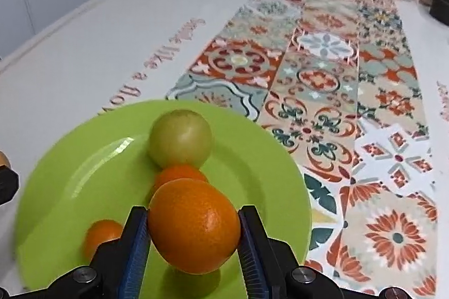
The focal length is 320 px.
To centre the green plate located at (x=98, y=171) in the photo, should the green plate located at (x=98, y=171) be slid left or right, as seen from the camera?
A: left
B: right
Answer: B
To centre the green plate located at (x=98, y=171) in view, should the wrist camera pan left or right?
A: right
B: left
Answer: B
